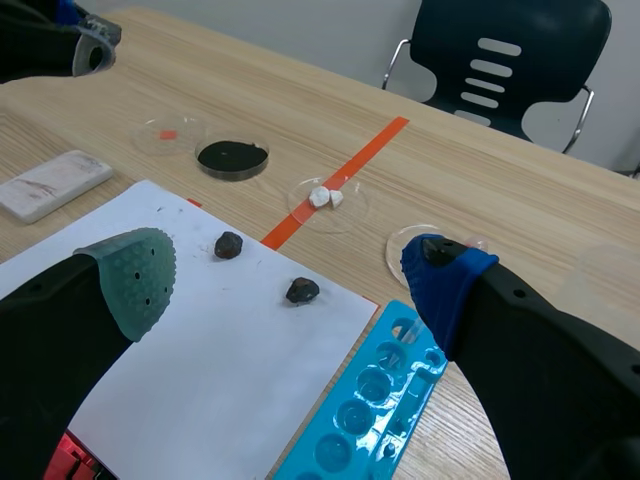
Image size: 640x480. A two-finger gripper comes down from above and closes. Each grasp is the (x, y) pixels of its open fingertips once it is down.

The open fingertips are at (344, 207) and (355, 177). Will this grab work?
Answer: No

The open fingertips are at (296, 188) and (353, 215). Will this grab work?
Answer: Yes

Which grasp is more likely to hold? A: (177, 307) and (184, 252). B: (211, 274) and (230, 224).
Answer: B

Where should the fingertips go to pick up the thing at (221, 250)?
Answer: [[203, 252], [253, 245]]

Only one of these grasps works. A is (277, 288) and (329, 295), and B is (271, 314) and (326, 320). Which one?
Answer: A

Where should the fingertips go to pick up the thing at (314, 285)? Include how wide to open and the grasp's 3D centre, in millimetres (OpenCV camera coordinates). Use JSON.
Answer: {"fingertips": [[283, 287], [324, 301]], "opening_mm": 39, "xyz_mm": [-20, 51, 351]}

